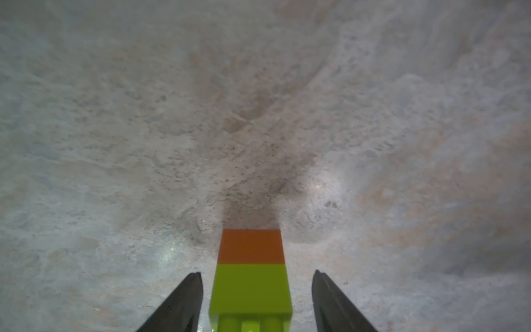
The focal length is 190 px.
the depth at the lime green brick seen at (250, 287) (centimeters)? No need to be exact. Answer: roughly 8 cm
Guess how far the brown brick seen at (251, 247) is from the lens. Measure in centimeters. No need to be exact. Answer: roughly 9 cm
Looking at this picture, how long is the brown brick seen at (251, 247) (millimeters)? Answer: roughly 30 mm
